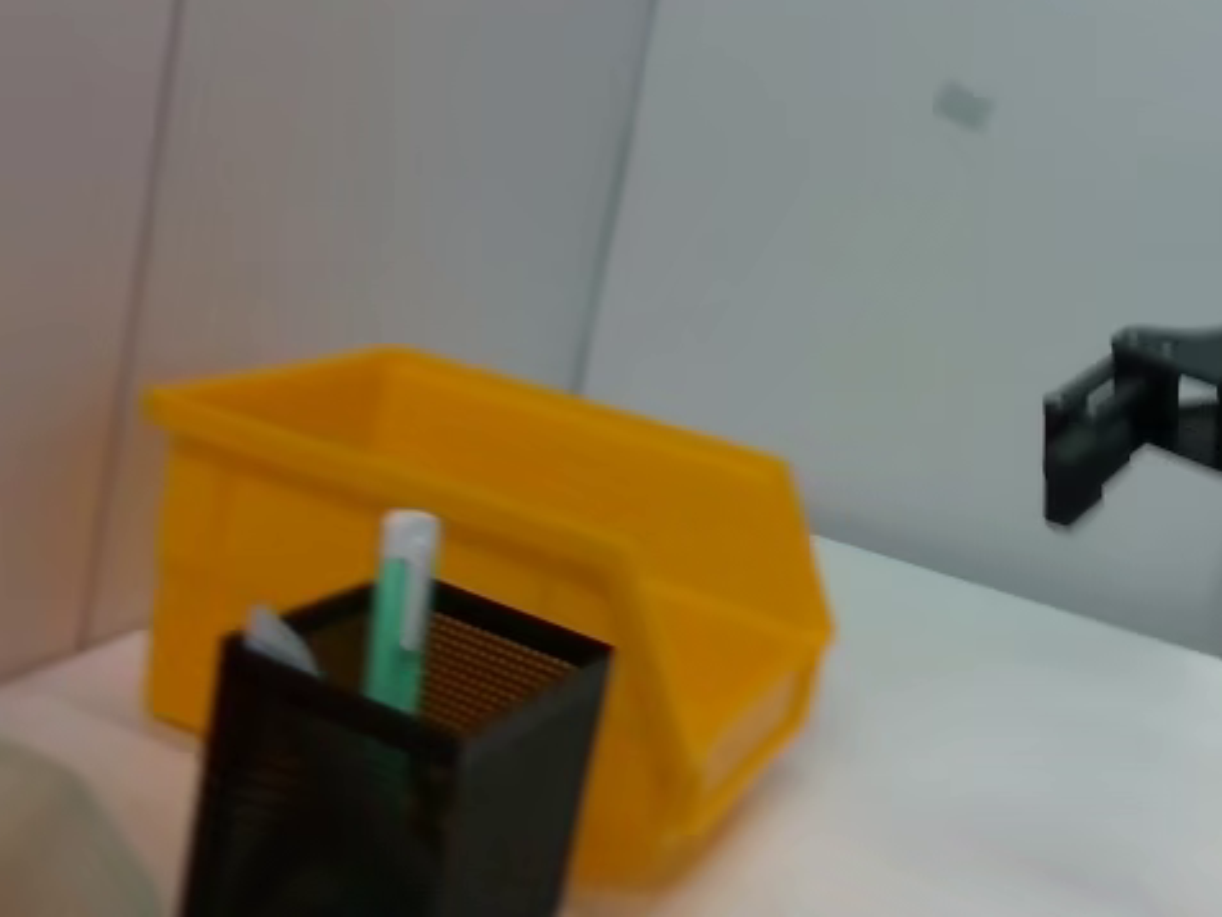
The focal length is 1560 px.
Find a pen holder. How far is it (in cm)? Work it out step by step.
Location: (352, 808)
Edges: (208, 750), (590, 750)
Span in pixels = 590 − 208 = 382 px
Physical span ≈ 9.5 cm
Distance = focal length × physical span / span in pixels = 1560 × 9.5 / 382 = 38.8 cm
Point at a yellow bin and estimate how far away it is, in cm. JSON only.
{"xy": [726, 633], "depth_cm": 60.2}
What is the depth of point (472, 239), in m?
0.800
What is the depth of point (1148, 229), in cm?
88.9
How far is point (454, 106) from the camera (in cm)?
74.7
